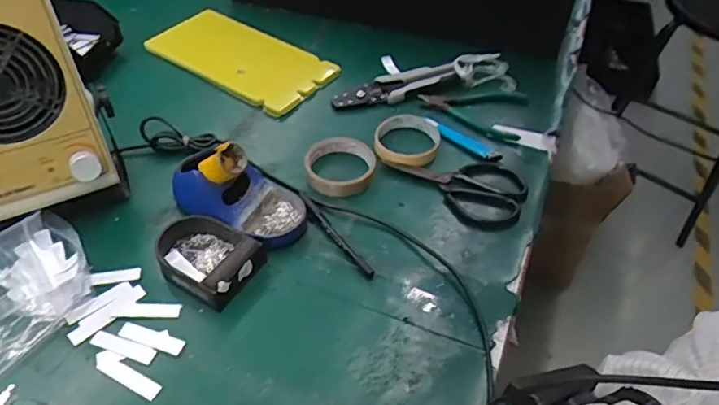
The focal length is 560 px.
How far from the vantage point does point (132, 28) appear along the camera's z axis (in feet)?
2.786

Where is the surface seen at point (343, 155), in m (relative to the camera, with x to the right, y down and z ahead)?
(-0.020, -0.059, 0.702)

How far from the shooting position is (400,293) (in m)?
0.565

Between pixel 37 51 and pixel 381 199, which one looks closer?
pixel 37 51

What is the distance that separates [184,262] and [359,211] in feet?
0.649

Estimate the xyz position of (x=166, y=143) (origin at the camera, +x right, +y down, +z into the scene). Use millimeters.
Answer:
(-233, -71, 677)

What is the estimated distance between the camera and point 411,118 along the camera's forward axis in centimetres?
72.5

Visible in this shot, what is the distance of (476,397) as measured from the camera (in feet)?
1.609

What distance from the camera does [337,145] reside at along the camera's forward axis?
0.695m

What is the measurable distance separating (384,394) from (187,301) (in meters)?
0.210

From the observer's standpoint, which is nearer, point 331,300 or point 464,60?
point 331,300

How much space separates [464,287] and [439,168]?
18.6 cm

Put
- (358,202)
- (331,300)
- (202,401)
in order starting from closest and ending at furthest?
(202,401), (331,300), (358,202)

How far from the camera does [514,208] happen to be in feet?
2.110

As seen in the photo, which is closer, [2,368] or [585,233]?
[2,368]

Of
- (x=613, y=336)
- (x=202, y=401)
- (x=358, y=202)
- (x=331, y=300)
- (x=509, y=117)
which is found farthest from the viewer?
(x=613, y=336)

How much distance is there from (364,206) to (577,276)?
97.9cm

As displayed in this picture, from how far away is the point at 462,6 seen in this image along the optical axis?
854mm

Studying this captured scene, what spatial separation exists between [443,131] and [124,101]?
17.21 inches

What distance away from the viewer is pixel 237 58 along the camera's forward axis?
0.783 meters

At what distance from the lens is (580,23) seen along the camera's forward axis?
87.1cm

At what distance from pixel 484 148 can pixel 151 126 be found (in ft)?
1.353

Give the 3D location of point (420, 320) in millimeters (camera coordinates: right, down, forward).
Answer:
(60, 114, 545)
